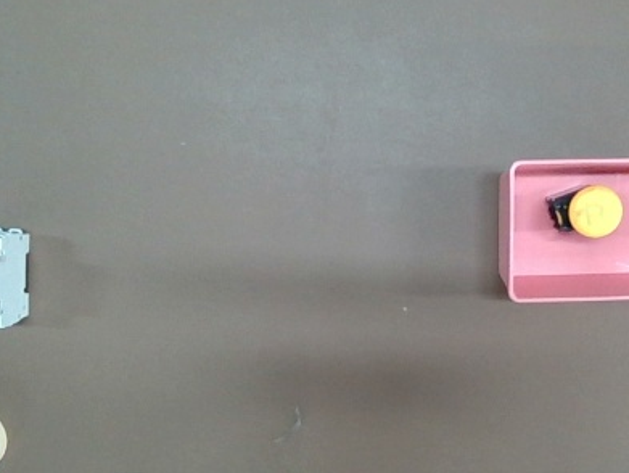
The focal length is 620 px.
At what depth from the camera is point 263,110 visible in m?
0.54

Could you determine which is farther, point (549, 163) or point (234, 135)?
point (234, 135)

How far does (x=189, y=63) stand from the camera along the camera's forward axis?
54.0 centimetres

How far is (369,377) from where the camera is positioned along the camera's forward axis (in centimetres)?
55.6

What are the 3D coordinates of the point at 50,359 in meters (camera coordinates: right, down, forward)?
(-0.235, 0.111, 0.576)

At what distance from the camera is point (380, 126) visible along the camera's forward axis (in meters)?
0.53

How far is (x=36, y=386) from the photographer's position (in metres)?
0.58

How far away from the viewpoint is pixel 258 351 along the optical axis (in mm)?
561

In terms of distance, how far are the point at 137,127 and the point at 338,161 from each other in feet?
0.56

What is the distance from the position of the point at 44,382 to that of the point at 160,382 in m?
0.10

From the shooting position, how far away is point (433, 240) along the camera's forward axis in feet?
1.77

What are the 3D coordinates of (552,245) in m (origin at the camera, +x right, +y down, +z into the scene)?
(0.209, 0.008, 0.530)

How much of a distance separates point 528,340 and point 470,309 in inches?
2.38

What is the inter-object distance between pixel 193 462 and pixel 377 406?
0.18 m

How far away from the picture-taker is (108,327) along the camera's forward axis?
569mm

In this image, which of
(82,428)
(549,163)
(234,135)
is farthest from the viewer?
(82,428)

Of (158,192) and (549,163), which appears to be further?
(158,192)

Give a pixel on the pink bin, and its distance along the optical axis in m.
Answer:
(600, 285), 0.498 m
